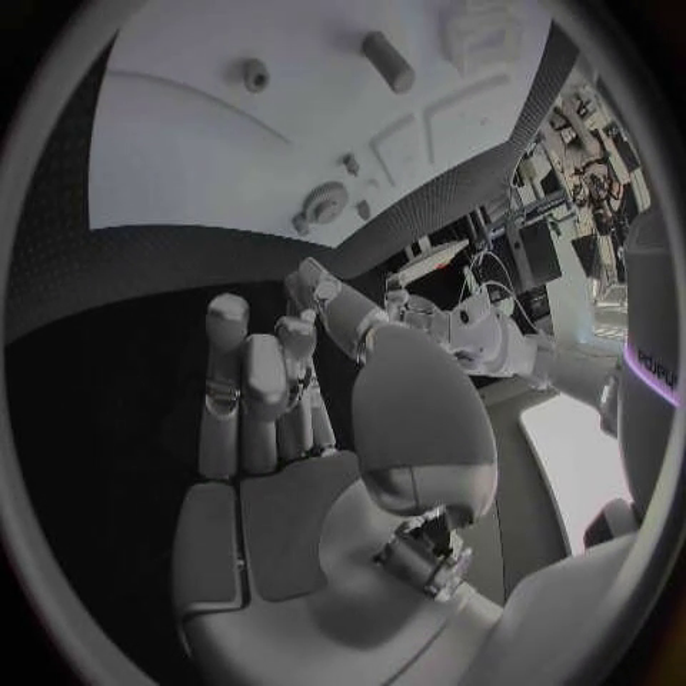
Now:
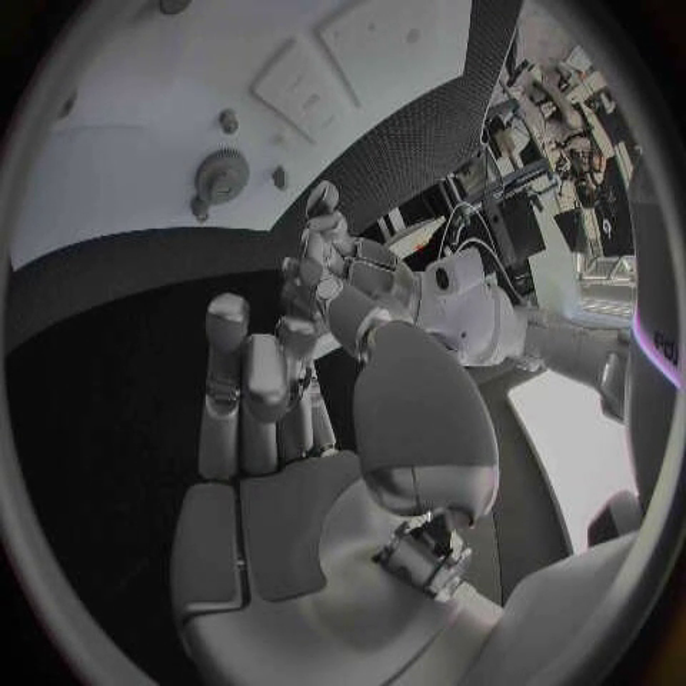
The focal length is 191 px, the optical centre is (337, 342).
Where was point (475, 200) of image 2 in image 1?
[498, 226]
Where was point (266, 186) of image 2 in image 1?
[353, 214]
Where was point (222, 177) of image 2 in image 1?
[331, 205]
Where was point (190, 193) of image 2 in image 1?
[297, 210]
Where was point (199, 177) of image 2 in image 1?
[311, 200]
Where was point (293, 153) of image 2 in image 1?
[377, 192]
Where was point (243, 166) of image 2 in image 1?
[345, 198]
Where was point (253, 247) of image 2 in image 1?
[316, 260]
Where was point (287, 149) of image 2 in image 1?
[375, 189]
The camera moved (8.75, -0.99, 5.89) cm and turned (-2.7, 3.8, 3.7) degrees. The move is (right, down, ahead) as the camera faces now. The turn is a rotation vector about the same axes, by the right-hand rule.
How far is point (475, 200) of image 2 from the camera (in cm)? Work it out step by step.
Match in image 1: (498, 226)
Lens distortion: too large to triangulate
Estimated depth: about 78.9 cm
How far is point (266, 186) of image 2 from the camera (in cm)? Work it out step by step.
Match in image 1: (353, 214)
Lens distortion: too large to triangulate
Estimated depth: about 22.0 cm
